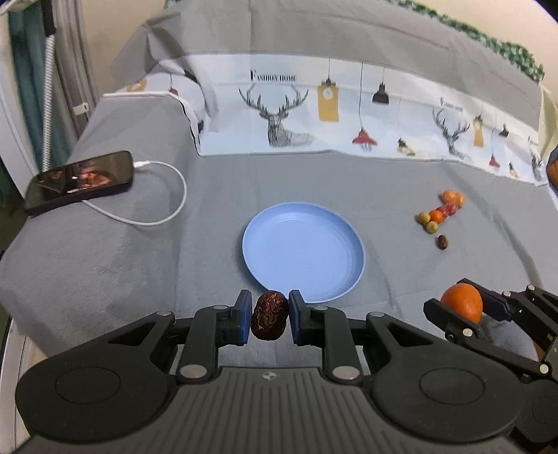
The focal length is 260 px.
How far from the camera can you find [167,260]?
322 mm

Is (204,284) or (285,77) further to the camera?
(285,77)

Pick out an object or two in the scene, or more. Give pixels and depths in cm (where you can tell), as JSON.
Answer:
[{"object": "printed deer-pattern cloth", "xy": [314, 115], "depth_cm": 64.8}, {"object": "black phone", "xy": [80, 182], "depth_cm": 25.2}, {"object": "lone date", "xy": [442, 241], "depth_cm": 44.1}, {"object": "wrinkled dark red date", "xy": [269, 315], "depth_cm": 12.6}, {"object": "white charging cable", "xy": [185, 193]}, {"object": "empty blue plate", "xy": [303, 251], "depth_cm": 42.0}]

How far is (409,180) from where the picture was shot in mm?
577

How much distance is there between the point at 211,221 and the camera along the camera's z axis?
452 millimetres

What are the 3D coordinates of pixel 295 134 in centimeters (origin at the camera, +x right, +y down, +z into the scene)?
(6.3, -25.4, 63.4)

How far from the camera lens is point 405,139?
68.0 cm

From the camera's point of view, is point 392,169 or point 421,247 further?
point 392,169

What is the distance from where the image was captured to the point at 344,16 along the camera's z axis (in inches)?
19.62

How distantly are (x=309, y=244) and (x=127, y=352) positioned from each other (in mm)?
382

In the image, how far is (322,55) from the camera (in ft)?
1.872

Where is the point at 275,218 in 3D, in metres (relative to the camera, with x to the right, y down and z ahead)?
(0.006, -0.025, 0.449)

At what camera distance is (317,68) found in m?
0.591

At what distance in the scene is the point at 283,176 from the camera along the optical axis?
1.791 ft

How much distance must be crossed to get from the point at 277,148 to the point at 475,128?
0.750 metres

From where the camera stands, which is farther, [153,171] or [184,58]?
[184,58]

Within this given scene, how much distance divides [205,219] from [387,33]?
710 mm

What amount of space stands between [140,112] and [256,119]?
327 millimetres
